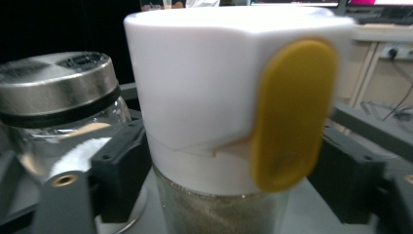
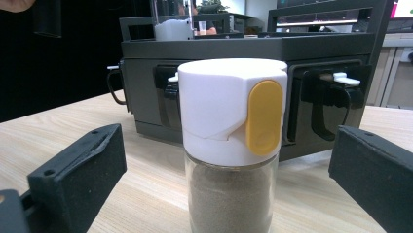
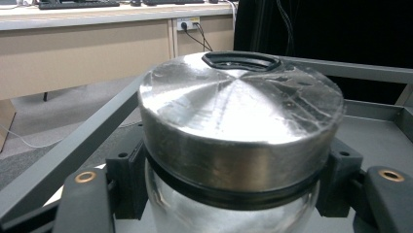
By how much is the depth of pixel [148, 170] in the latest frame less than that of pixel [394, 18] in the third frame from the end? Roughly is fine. 1293mm
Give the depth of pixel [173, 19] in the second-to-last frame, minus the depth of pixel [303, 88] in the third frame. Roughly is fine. 224mm
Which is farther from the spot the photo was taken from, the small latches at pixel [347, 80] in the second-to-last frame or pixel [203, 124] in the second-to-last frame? the small latches at pixel [347, 80] in the second-to-last frame
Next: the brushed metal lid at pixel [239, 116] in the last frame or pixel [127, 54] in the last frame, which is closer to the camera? the brushed metal lid at pixel [239, 116] in the last frame
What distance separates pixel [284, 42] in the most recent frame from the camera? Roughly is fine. 1142mm
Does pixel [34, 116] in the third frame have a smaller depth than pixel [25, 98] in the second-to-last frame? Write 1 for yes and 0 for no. 0
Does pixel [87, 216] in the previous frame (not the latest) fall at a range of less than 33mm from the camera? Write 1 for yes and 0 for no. 0
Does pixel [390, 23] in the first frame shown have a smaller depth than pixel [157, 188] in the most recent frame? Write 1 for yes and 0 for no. 0
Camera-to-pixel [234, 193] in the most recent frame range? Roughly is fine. 55mm
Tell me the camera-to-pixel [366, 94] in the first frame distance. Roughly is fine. 1335mm
